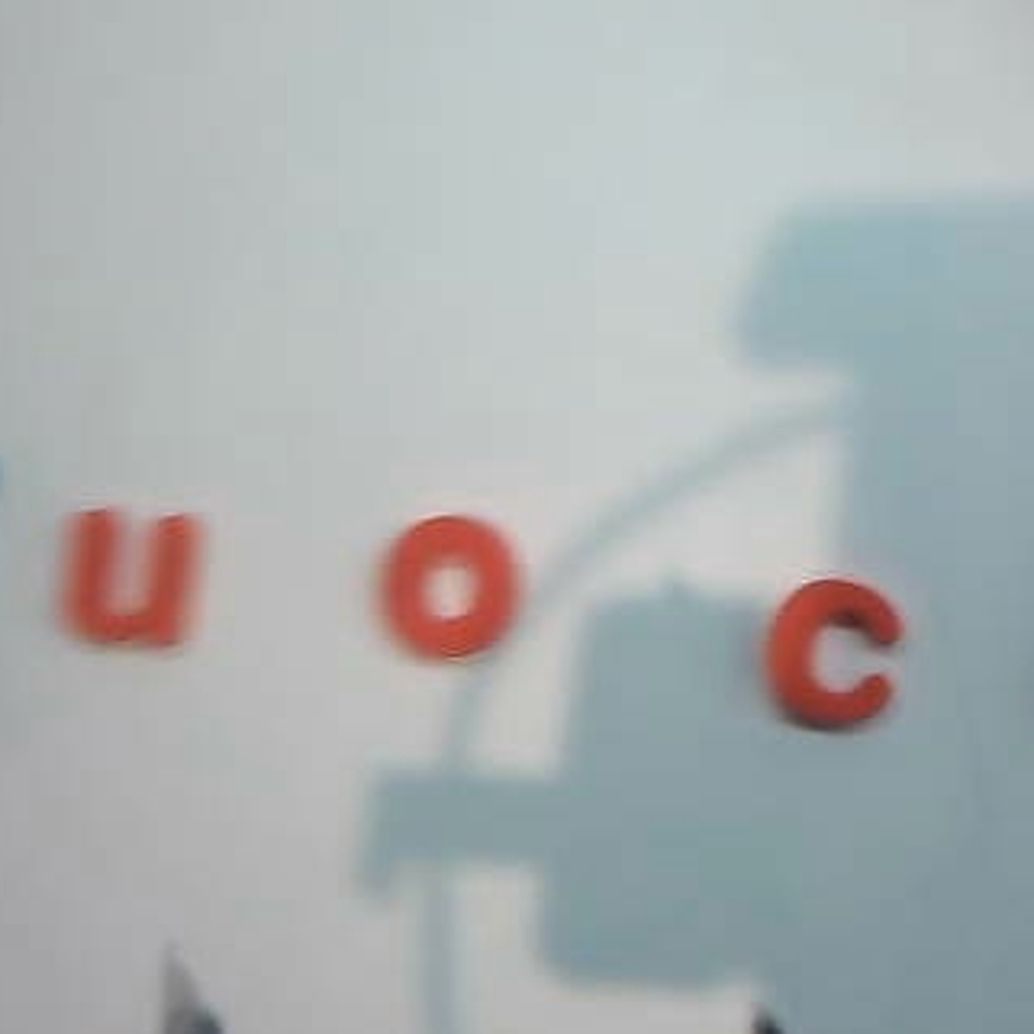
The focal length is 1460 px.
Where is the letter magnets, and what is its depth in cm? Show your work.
Pixel: (455, 584)
Endpoints: (450, 517), (450, 658)
Span in the image = 658 - 517 = 141 px
Physical span ≈ 2.5 cm
Distance = focal length × physical span / span in the image = 1460 × 2.5 / 141 = 25.9 cm
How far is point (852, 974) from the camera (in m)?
0.244
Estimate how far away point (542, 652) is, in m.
0.257
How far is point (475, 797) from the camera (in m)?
0.256
